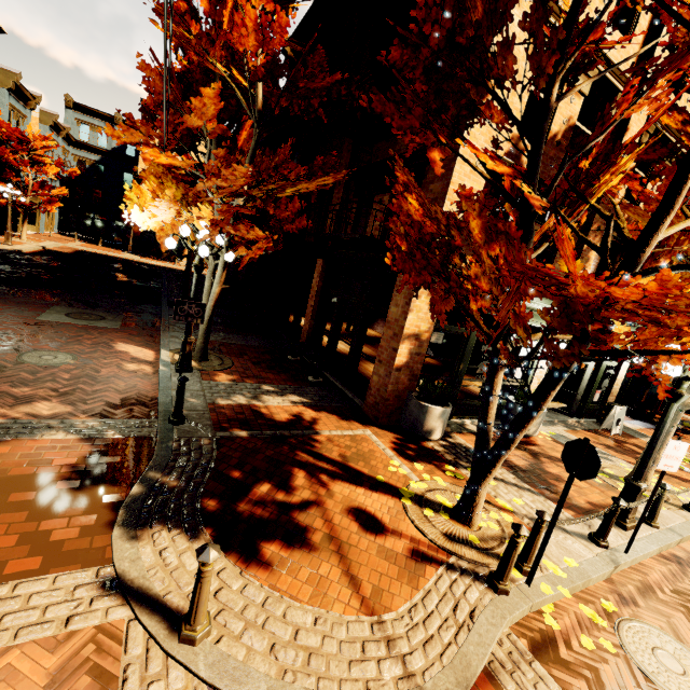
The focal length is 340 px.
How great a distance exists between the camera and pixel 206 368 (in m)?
9.05

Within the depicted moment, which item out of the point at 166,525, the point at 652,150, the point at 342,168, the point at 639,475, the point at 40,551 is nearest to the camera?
the point at 40,551

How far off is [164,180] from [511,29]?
8097mm

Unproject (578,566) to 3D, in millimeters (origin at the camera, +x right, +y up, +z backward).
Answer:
(3322, -3153, -4910)

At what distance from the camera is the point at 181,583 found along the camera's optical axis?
344 centimetres

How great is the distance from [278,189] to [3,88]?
3143 cm

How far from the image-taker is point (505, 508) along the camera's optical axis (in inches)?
236

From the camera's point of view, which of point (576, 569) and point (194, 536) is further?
point (576, 569)

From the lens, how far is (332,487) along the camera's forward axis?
5.36 metres

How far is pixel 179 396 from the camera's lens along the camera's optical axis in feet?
19.6

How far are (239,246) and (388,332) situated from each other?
13.8ft

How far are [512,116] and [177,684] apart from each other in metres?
6.95

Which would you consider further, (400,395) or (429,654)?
(400,395)

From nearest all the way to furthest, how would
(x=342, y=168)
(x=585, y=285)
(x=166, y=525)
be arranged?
(x=585, y=285) < (x=166, y=525) < (x=342, y=168)

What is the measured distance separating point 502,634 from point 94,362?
919 centimetres

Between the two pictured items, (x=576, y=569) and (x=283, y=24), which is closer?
(x=576, y=569)

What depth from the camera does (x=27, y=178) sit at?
2448 centimetres

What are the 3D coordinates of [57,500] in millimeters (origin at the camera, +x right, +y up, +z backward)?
(-3406, -1847, -4090)

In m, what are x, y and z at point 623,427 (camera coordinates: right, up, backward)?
(10.87, -3.22, -13.46)

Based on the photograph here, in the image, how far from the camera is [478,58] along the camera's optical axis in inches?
177

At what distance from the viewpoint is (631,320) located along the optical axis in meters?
3.37

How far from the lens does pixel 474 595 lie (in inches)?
158

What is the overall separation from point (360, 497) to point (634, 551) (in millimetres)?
4570
